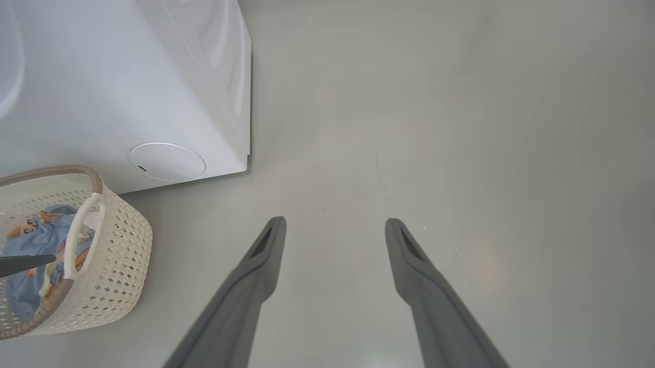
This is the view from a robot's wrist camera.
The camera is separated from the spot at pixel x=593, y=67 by 496 millimetres.
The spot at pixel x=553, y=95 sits 471 millimetres from the camera.
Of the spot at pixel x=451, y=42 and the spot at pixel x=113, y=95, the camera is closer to the spot at pixel x=113, y=95.
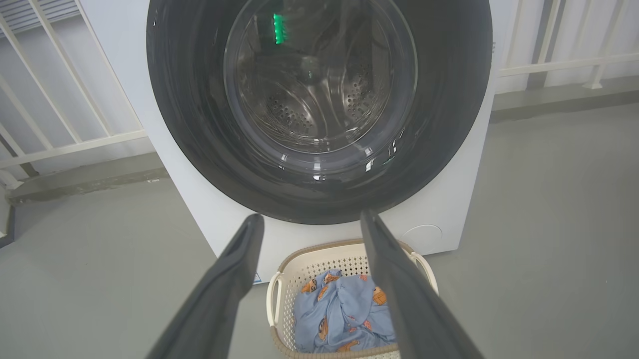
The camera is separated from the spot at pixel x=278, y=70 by 401 millimetres.
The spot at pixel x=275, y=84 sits 411 millimetres from the camera.
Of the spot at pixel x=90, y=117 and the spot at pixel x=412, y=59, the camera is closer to the spot at pixel x=412, y=59.
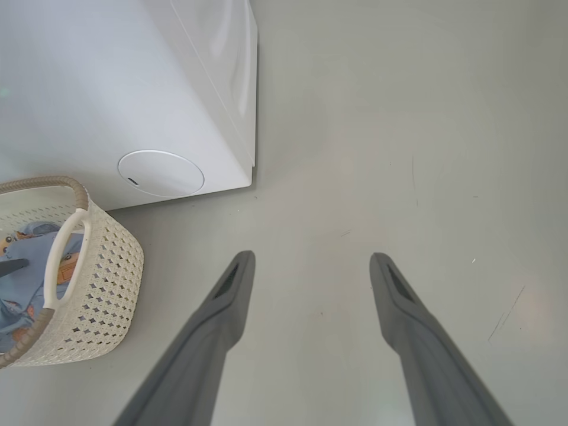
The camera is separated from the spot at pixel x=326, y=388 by 302 millimetres.
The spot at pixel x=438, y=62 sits 480 millimetres from the camera.
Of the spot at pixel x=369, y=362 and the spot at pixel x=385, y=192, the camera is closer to the spot at pixel x=369, y=362.
